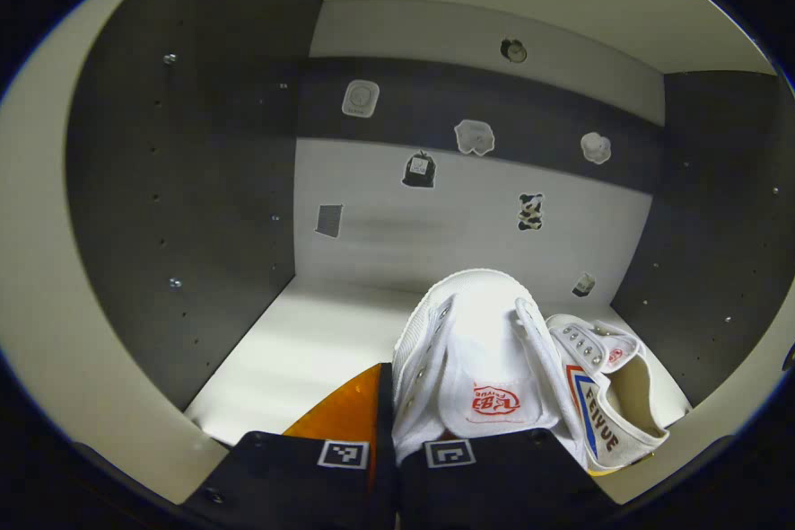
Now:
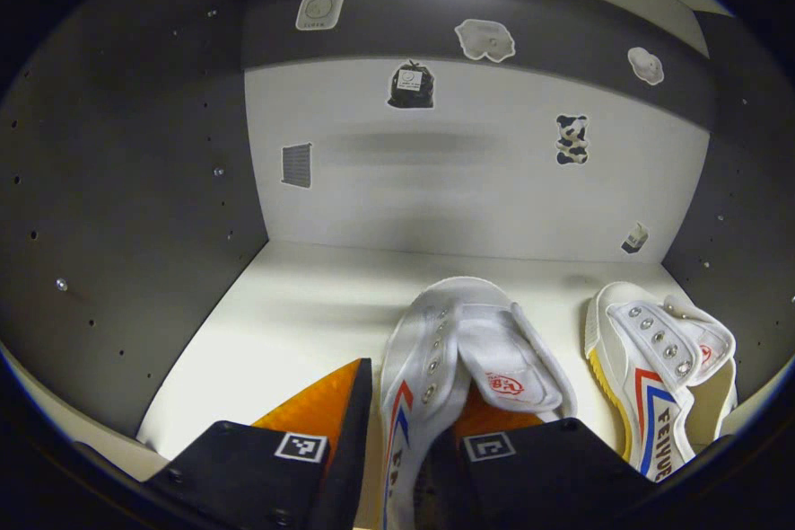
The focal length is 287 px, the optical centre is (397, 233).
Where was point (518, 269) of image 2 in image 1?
hidden
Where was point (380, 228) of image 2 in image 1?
[385, 271]
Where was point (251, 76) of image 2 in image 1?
[302, 144]
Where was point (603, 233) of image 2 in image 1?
[555, 280]
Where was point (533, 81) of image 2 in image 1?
[505, 170]
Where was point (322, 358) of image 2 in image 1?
[343, 359]
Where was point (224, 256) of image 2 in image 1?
[268, 282]
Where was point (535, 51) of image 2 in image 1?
[508, 146]
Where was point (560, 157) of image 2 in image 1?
[520, 225]
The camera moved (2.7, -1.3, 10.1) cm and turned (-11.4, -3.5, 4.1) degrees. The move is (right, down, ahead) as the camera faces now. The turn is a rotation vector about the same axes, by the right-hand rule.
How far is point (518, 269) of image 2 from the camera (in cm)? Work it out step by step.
Match in image 1: hidden, so can't triangulate
Estimated depth ~ 29.5 cm
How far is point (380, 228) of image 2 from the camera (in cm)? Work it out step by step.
Match in image 1: (385, 271)
Lens distortion: small
Corrected for the turn = (385, 271) rotated by (11.4, 3.5, -4.1) degrees = (403, 214)
Disparity in x = 403 - 380 = 23 px
Pixels from centre = 403 - 397 = 6 px
Depth = (focal length * move right - pixels from centre * move ahead) / disparity = (287 * 2.7 - 6 * 10.1) / 23 = (774.9 - 60.6) / 23 = 714.3 / 23 = 31.1 cm
